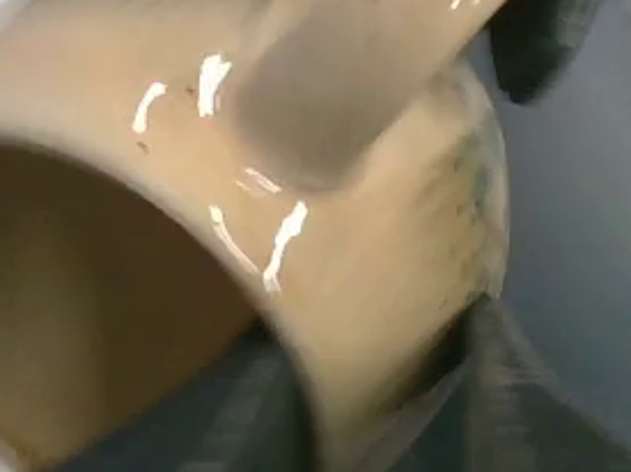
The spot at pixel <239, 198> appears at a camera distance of 0.105 m.
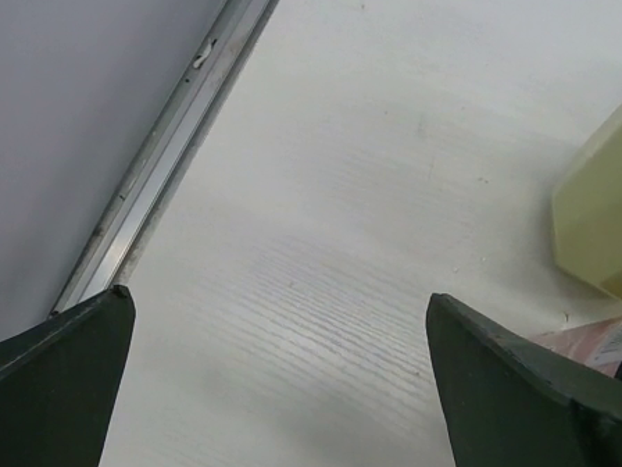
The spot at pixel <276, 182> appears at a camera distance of 0.270 m.
